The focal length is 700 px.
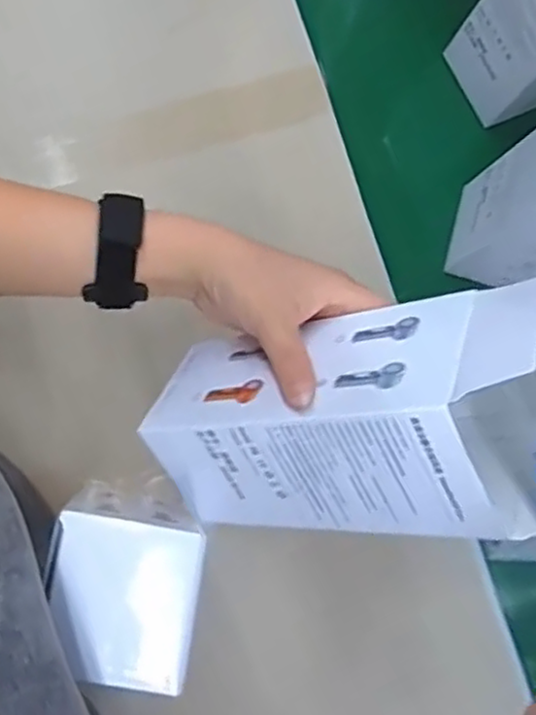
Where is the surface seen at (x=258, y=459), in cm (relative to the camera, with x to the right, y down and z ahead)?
(-0.7, 4.6, 33.5)

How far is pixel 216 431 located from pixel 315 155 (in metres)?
0.295

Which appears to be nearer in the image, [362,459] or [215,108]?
[362,459]

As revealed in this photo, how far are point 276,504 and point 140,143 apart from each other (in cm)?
31.9

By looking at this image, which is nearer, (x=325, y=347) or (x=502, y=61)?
(x=325, y=347)

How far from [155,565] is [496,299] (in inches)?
7.41

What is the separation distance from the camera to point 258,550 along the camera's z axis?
1.757ft

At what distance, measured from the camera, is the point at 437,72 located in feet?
2.134

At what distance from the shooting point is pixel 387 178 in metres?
0.696

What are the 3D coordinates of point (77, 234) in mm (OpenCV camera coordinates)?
(-96, -63, 335)

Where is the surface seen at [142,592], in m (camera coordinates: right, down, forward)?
(-0.059, 0.104, 0.321)

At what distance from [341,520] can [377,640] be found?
0.201m

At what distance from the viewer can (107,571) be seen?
0.320 metres

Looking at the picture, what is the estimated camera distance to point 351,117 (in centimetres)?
69.9

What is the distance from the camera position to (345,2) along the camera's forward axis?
652mm

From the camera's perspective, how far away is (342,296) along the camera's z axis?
1.145ft

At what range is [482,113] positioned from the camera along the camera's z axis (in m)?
0.549

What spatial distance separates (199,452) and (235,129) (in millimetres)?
289

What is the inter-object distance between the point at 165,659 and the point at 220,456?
0.093 metres

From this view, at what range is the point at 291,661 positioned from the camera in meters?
0.501
